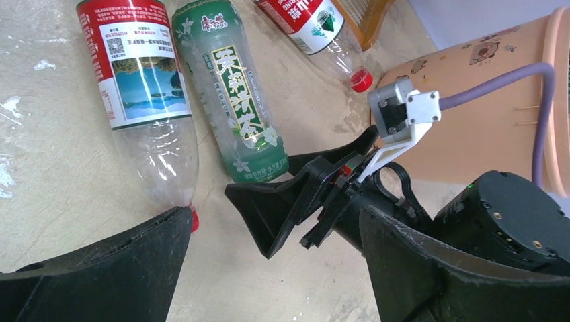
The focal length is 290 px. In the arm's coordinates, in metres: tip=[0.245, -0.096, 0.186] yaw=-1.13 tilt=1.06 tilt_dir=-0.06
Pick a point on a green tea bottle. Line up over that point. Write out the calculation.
Green tea bottle: pixel (212, 47)
Spot straight below the gripper: (176, 194)
Offset right in the image ≈ 0.019 m
Offset up in the image ≈ 0.129 m
Image right, in the arm's axes = (cos(yaw), sin(yaw)) = (cos(-1.13), sin(-1.13)) = (0.427, -0.904)
Image up, in the arm's axes = (-sin(yaw), cos(yaw)) = (0.904, 0.427)
Move = offset right * image right + offset up * image up = 0.019 * (0.427, -0.904) + 0.129 * (0.904, 0.427) = (0.125, 0.038) m
Goal = tip + move = (0.245, -0.096) + (0.125, 0.038) = (0.370, -0.058) m
Distance to move = sqrt(0.125^2 + 0.038^2) = 0.131 m
Lined up before the move (within 0.02 m)? 0.131 >= 0.02, so no
